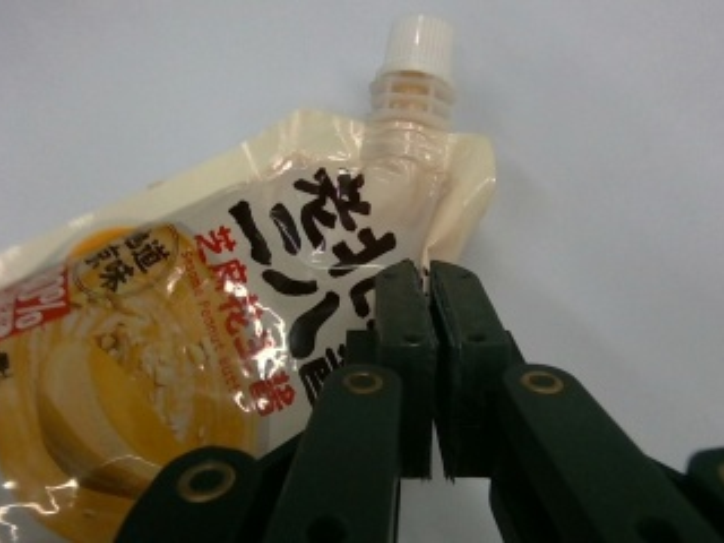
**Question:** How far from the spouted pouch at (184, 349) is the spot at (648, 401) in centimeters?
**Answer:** around 10.9 centimeters

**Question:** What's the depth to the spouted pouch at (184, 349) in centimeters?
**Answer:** around 10.7 centimeters

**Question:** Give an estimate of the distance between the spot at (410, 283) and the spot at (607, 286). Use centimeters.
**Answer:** around 6.3 centimeters

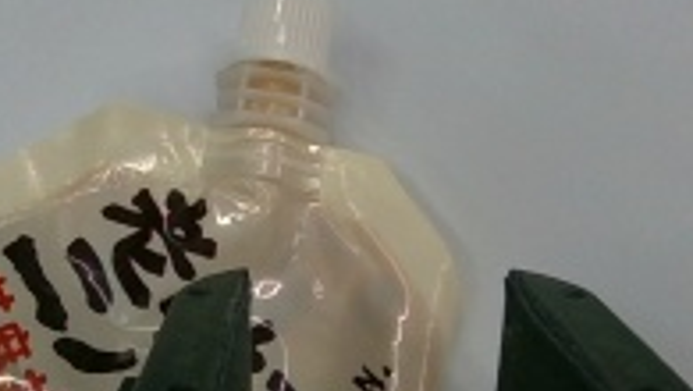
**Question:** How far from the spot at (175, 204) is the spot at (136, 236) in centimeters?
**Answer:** around 0.9 centimeters

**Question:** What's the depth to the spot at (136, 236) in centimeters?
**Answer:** around 13.3 centimeters

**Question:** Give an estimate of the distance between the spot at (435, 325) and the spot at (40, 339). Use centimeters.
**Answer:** around 6.3 centimeters

